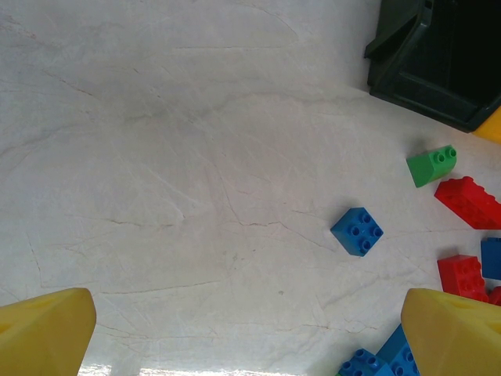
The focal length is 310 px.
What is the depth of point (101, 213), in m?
0.232
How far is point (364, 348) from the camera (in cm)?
27.9
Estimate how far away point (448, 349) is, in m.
0.073
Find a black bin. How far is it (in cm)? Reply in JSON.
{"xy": [434, 52], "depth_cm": 34.1}
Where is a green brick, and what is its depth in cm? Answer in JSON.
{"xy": [428, 166], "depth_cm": 29.1}
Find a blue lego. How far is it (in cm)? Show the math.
Location: (357, 231)
Opposite edges: (343, 216), (372, 246)
Size in pixels = sqrt((372 - 343)^2 + (246 - 216)^2) = 42 px
True size: about 3.5 cm
Distance = focal length * true size / size in pixels = 310 * 3.5 / 42 = 25.8 cm
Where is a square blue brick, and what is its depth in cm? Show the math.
Location: (489, 246)
Opposite edges: (490, 237), (490, 277)
Size in pixels = 277 - 237 = 40 px
True size: about 4.2 cm
Distance = focal length * true size / size in pixels = 310 * 4.2 / 40 = 32.5 cm
